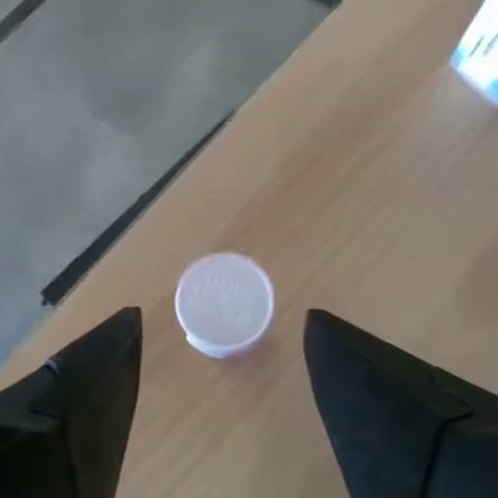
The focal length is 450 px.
Input: Give me the width of the white cap located at <223, 291>, please. A rough figure will do.
Output: 1 inch.
